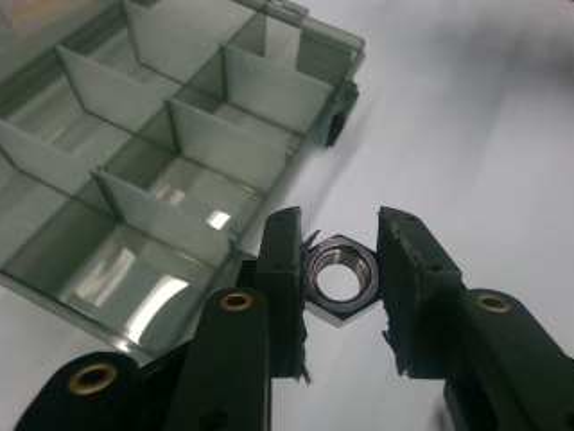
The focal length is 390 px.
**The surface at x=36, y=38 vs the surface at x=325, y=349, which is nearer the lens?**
surface at x=325, y=349

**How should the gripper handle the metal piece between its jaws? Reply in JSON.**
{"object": "hex nut", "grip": "close the jaws evenly on opposite outer sides", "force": "firm but moderate", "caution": "keep it centred so it doesn't twist or slip out"}

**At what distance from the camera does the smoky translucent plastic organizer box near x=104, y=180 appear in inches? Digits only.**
6.4

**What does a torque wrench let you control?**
It lets you control how much turning force is applied to a fastener.

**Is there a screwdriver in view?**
No, there is no screwdriver in view.

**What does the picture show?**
A black two-jawed gripper is positioned around a shiny metal hex nut on a white surface, beside a translucent compartment box.

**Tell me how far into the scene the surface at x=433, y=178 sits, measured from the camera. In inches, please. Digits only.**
9.1

